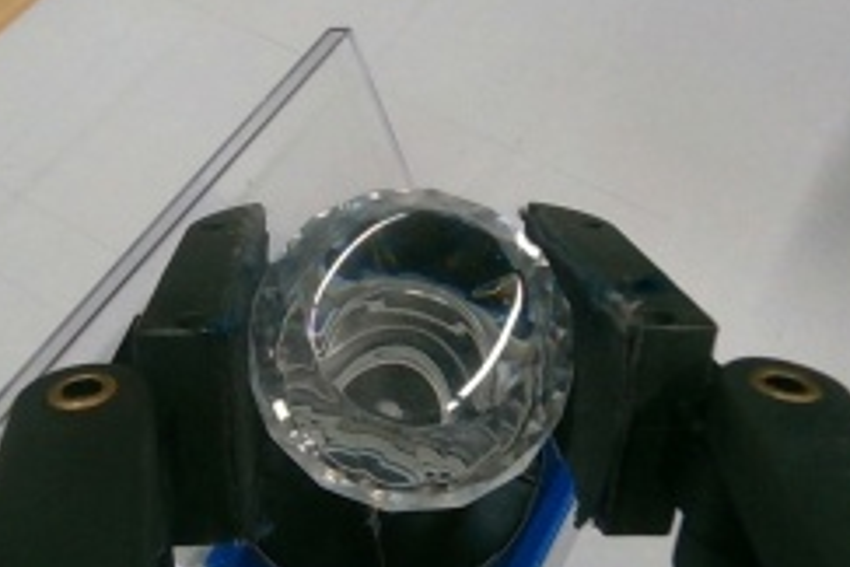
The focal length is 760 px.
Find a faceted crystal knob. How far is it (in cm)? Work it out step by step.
Position in the image: (411, 334)
Opposite edges: (411, 194), (411, 509)
Apparent size = 509 - 194 = 315 px
Real size: about 4.0 cm
Distance from the camera = focal length * real size / apparent size = 760 * 4.0 / 315 = 9.7 cm
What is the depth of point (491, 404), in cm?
9.2
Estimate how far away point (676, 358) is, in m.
0.080
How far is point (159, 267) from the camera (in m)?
0.174
